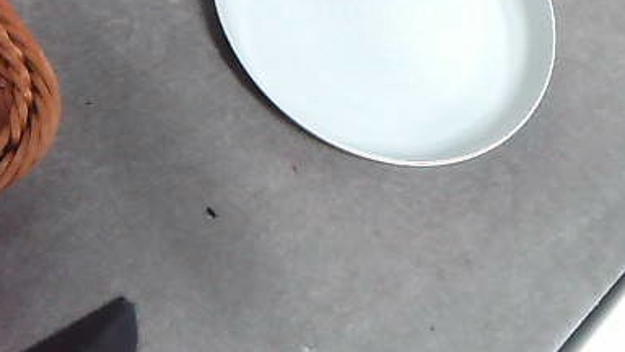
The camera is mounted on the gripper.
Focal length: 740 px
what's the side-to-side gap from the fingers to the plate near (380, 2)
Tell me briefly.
For the plate: 10 mm left.
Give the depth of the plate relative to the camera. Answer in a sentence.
I'd estimate 392 mm.
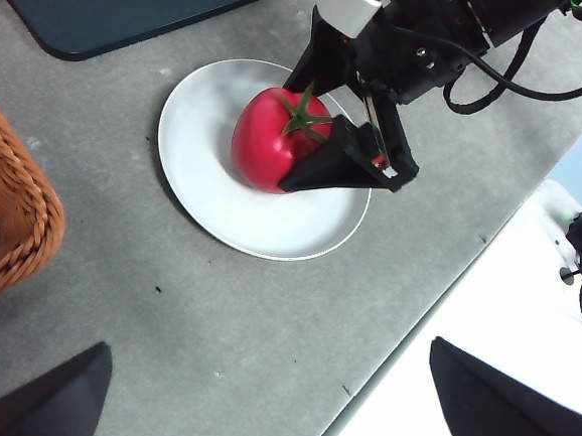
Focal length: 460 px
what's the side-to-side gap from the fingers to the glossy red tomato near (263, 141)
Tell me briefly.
For the glossy red tomato near (263, 141): 8 mm left.
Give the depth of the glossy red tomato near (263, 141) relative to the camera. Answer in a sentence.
I'd estimate 334 mm.
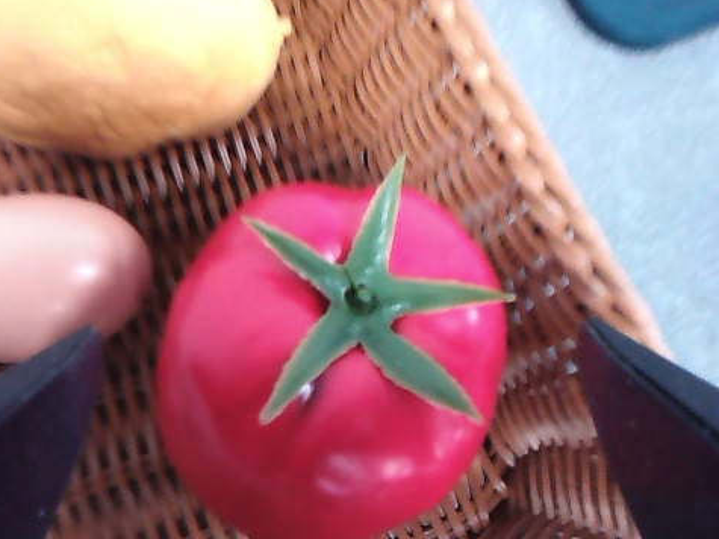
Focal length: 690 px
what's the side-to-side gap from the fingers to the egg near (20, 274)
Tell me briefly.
For the egg near (20, 274): 81 mm left.
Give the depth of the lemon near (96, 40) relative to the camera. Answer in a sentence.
I'd estimate 174 mm.
